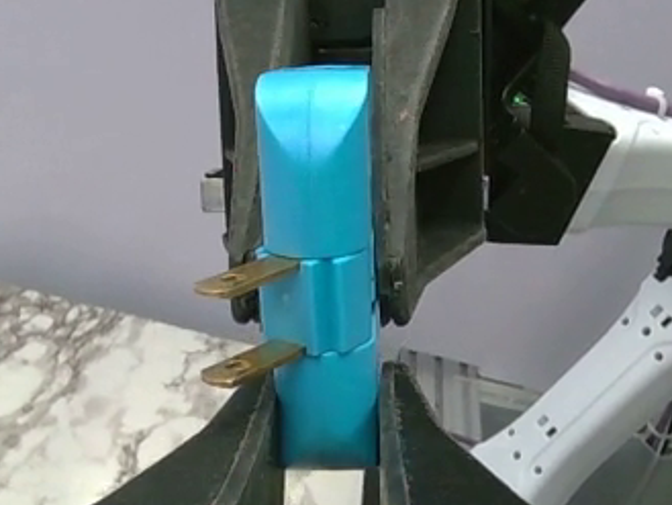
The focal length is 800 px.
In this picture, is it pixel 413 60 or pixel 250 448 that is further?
pixel 413 60

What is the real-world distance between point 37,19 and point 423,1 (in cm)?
63.8

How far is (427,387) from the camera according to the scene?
0.848 meters

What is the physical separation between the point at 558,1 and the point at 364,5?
12.3 cm

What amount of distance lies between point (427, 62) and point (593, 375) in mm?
390

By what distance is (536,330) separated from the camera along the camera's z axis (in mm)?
863

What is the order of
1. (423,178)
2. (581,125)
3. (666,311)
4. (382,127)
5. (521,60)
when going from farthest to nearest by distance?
(666,311)
(581,125)
(521,60)
(423,178)
(382,127)

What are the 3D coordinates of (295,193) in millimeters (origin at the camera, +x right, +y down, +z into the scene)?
(-6, -8, 113)

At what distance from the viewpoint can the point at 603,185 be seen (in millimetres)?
355

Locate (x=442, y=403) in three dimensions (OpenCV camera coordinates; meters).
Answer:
(0.112, 0.159, 0.835)

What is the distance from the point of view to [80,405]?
73.1 centimetres

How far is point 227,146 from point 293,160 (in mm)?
60

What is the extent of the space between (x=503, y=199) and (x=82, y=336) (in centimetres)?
59.5

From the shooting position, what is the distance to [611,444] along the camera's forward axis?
0.507 meters

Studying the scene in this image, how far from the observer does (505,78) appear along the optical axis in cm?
30.4

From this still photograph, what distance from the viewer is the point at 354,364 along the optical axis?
120 mm

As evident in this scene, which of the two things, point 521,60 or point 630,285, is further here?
point 630,285

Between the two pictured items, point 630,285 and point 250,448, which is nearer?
point 250,448

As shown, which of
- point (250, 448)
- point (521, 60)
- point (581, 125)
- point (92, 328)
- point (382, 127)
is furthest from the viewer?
point (92, 328)

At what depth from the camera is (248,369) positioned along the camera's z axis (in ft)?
0.363

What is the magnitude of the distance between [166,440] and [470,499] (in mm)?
674

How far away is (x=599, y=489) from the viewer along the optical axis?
78.0cm

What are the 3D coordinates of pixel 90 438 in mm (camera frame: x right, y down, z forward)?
(-214, 163, 702)
